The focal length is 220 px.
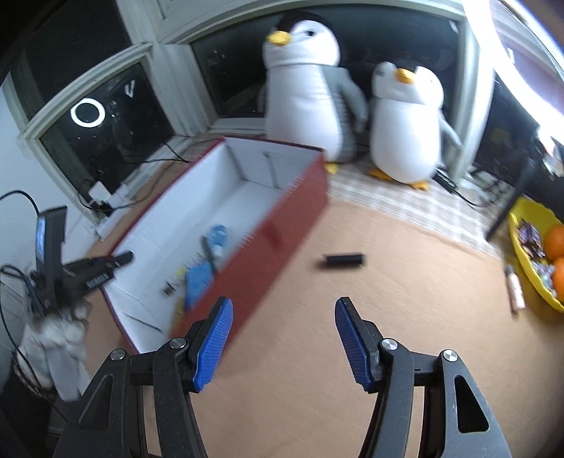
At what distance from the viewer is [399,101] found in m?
0.229

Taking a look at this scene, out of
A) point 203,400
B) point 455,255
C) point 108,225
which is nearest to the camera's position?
point 203,400

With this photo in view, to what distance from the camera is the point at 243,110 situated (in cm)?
54.5

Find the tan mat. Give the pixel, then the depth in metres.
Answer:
(388, 299), 0.237 metres

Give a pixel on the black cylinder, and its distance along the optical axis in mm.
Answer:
[344,261], 264 mm

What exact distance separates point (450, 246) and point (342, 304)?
26.1 centimetres

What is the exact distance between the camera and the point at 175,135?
0.600 meters

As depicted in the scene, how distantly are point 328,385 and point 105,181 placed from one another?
628 mm

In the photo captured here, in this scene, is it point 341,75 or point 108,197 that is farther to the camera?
point 108,197

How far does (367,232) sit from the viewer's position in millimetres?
294

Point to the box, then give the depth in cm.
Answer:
[282,226], 23.5 cm

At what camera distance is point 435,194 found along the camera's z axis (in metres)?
0.309

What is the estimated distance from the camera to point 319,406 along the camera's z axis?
186 mm

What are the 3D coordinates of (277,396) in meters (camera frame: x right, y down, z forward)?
(-0.007, 0.170, 0.200)

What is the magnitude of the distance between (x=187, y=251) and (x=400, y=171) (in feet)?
1.233

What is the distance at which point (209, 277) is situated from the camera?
0.284 metres

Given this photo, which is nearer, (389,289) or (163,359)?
(163,359)

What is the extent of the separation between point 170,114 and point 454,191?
77.5cm

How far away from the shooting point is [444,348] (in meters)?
0.184

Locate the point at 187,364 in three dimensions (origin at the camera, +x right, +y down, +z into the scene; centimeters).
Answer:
(-3.6, 4.5, 6.7)
